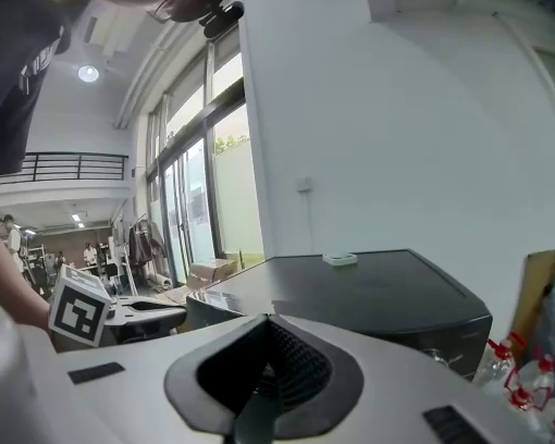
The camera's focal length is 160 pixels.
Depth of the point at (x=219, y=260) from the viewer? (in m)
Answer: 1.69 m
So which is further, the point at (x=346, y=211) or the machine at (x=377, y=297)?
Answer: the point at (x=346, y=211)
What's the distance from my viewpoint to the point at (x=149, y=171)? (in m)
Answer: 3.27 m
Find the distance between the point at (x=262, y=238) and the camera. (in m)
Answer: 1.23 m
Estimate how far the point at (x=262, y=238) lies from the machine at (x=377, y=297) in the physical scene. (in m)
Answer: 1.02 m
